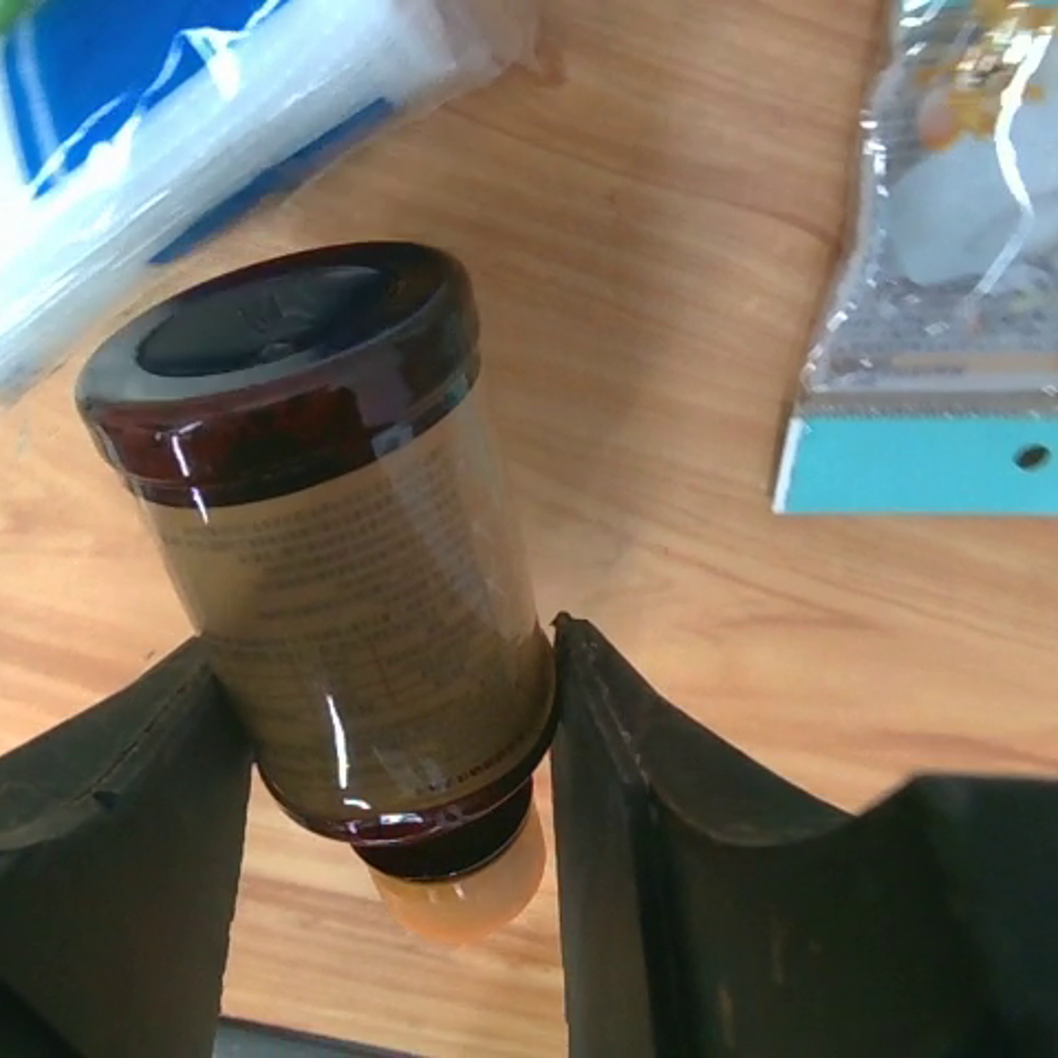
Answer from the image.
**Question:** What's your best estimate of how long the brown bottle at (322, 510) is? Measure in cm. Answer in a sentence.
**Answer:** A ruler laid along the brown bottle at (322, 510) would read about 9.8 centimeters.

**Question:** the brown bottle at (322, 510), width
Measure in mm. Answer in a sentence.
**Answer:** The brown bottle at (322, 510) has a width of 41 millimeters.

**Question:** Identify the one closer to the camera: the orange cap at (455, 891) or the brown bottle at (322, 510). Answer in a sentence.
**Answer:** When the orange cap at (455, 891) and the brown bottle at (322, 510) are compared by distance to the camera, the closer is the brown bottle.

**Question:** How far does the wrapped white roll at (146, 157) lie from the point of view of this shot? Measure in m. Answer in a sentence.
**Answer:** The estimated depth of the wrapped white roll at (146, 157) from the camera is 0.109 meters.

